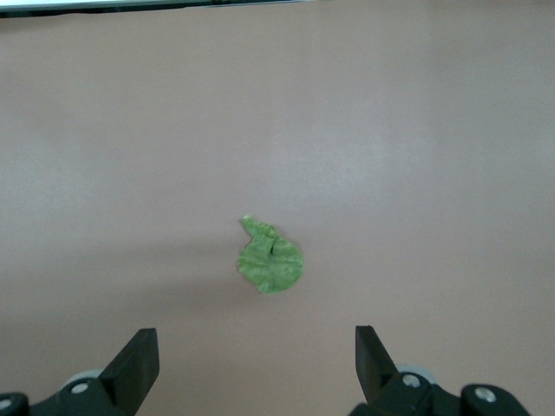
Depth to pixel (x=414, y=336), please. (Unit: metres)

0.597 metres.

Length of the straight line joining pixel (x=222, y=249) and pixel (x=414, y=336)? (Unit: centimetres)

37.7 centimetres.

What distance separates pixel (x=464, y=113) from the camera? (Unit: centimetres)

57.6 centimetres.

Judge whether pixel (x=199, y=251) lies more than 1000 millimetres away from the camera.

No.

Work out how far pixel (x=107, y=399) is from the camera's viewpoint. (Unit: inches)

3.9 inches.

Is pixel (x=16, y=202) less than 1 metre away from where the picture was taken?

Yes.

